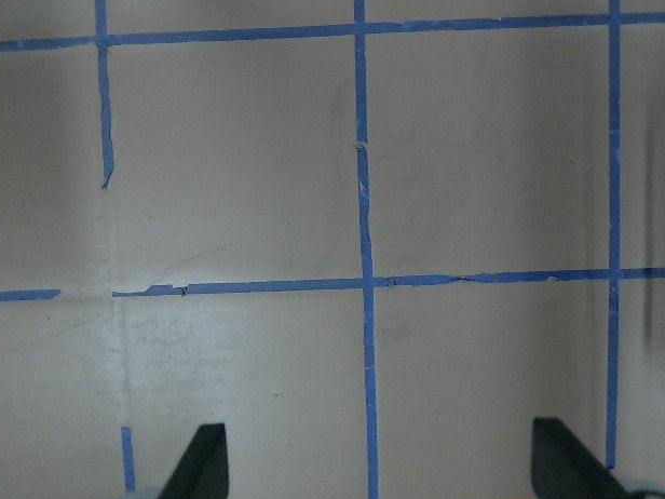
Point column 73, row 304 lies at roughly 495 mm from the camera.
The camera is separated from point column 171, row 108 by 474 mm.
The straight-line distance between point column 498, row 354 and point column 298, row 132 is 289 mm.
